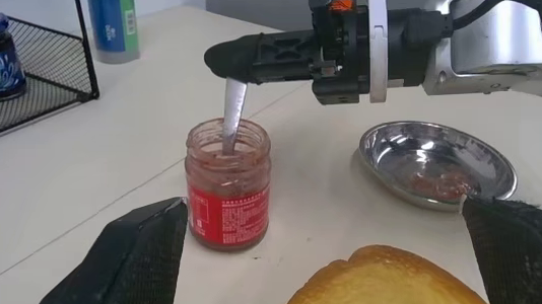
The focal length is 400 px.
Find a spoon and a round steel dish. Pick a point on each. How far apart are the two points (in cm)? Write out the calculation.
Spoon: at (232, 116), depth ~ 26.4 cm
Round steel dish: at (438, 161), depth ~ 38.5 cm
Offset in the image plane ~ 18.1 cm
Depth offset = 38.5 - 26.4 = 12.1 cm
Distance = sqrt(offset in the image plane**2 + depth offset**2) = sqrt(18.1**2 + 12.1**2) = 21.8 cm
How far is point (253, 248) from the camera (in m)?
0.282
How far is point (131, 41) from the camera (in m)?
0.539
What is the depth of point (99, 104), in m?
0.436
